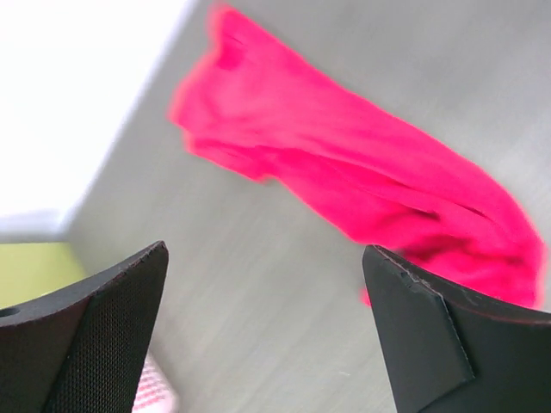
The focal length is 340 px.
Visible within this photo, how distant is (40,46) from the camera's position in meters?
0.44

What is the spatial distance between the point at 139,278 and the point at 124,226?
1.654 ft

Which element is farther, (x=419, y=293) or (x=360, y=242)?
(x=360, y=242)

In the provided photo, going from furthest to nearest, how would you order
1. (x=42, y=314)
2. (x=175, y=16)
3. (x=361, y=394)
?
(x=175, y=16) > (x=361, y=394) > (x=42, y=314)

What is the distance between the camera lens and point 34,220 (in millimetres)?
612

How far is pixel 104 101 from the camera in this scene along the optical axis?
0.55 metres

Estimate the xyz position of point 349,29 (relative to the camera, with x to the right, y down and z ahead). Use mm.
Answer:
(88, -216, 405)

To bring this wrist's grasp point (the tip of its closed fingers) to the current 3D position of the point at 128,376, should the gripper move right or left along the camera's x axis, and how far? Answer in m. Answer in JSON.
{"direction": "left", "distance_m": 0.043}

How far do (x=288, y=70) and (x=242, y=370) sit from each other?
392mm

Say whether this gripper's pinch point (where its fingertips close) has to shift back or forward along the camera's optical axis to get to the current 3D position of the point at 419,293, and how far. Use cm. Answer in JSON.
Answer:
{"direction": "back", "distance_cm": 5.4}

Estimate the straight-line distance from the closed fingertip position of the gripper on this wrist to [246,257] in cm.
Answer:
31.0

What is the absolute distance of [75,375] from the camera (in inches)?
3.04

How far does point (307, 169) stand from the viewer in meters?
0.41

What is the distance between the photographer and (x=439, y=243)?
12.68 inches

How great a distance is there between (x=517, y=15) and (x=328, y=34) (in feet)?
0.64

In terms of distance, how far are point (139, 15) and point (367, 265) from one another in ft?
1.74

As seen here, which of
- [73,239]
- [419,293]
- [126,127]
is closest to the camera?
[419,293]

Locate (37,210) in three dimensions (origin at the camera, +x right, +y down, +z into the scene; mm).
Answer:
(-428, 4, 600)

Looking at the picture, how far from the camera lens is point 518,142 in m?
0.32

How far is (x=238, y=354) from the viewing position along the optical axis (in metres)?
0.45

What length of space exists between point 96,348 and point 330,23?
43.9cm

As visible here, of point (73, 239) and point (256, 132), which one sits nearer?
point (256, 132)

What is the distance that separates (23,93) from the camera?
1.524ft

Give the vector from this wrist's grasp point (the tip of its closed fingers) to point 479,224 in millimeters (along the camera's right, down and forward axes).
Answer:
(188, -3, 155)

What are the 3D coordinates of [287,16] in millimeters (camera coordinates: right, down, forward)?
(14, -255, 447)

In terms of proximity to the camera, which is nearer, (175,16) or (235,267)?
(235,267)

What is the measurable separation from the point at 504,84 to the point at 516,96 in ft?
0.05
